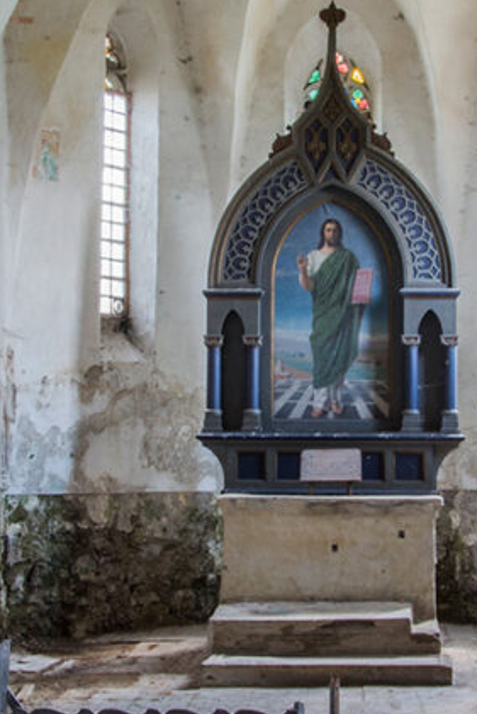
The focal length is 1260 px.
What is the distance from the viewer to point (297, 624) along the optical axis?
28.5 ft

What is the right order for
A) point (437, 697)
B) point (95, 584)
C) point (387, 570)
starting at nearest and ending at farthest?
point (437, 697) < point (387, 570) < point (95, 584)

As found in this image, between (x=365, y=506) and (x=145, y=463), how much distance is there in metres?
3.01

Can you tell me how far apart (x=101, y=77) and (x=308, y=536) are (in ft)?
15.7

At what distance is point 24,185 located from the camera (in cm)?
1061

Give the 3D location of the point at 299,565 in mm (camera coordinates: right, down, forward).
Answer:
(460, 1559, 9463)

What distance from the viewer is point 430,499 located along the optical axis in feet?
30.8

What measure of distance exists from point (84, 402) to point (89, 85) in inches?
114

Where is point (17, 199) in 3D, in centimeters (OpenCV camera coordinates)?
(-184, -132, 1059)

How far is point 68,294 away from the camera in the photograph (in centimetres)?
1145

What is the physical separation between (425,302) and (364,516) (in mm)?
1744

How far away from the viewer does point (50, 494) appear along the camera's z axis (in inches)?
440

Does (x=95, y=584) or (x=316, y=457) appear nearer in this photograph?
(x=316, y=457)

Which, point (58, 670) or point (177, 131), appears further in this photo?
point (177, 131)

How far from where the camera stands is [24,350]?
10957mm

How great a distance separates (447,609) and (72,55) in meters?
6.09

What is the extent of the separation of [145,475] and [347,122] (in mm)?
3874

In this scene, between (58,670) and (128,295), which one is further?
(128,295)

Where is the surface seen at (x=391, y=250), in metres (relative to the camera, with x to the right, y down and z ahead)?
(1.21, -0.85, 9.94)

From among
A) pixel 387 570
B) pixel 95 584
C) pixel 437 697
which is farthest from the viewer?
pixel 95 584

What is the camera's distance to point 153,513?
11.7 metres

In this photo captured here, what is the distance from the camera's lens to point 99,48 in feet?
37.8

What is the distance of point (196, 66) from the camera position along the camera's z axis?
485 inches
